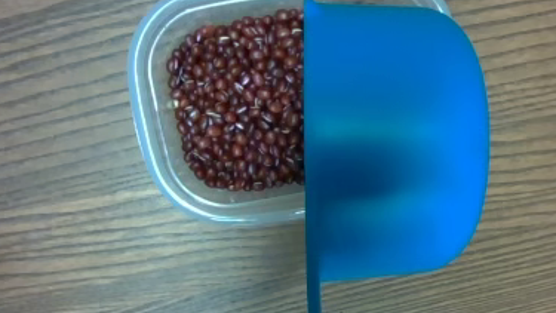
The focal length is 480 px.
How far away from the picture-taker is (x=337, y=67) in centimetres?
11.2

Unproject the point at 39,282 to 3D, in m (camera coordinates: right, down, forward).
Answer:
(-0.146, 0.078, 0.310)

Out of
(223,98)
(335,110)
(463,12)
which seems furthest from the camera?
(463,12)

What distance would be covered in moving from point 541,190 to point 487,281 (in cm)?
7.3

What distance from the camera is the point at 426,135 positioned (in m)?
0.111

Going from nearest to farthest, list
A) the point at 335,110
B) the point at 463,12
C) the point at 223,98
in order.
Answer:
the point at 335,110, the point at 223,98, the point at 463,12

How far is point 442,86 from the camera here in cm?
11.2

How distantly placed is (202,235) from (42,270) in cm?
9.9

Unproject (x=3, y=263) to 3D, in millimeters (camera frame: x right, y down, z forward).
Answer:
(-166, 66, 309)

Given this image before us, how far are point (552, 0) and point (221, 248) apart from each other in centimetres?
27.1

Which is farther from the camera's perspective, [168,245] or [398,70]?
[168,245]

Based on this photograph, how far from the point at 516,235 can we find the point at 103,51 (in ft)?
0.959

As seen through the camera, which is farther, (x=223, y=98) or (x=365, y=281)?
(x=365, y=281)

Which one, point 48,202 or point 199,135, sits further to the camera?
point 48,202

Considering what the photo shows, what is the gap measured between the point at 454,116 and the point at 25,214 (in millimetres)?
279

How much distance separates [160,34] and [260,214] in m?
0.097

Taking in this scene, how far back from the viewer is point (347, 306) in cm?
31.4

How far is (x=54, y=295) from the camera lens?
310mm

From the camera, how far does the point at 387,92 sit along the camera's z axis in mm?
111

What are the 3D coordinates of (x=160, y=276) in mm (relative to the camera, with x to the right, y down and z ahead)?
(-73, 76, 311)

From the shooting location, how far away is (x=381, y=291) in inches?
12.38

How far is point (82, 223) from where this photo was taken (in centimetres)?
30.8

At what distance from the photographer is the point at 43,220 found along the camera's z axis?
0.307m
